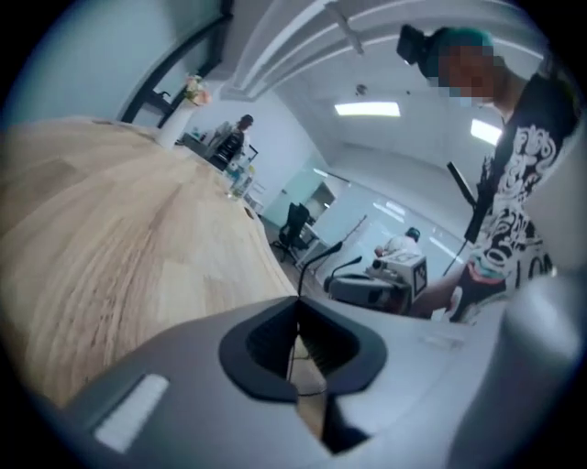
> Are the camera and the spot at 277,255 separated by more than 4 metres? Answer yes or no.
No.
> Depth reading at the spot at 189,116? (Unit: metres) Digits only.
0.46
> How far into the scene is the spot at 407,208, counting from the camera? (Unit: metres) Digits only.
2.46
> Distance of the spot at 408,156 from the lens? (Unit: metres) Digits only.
2.60
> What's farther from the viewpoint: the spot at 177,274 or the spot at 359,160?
spot at 359,160
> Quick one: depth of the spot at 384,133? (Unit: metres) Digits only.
2.59
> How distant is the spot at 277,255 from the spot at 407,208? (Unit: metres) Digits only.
2.90
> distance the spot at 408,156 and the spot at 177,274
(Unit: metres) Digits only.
4.26
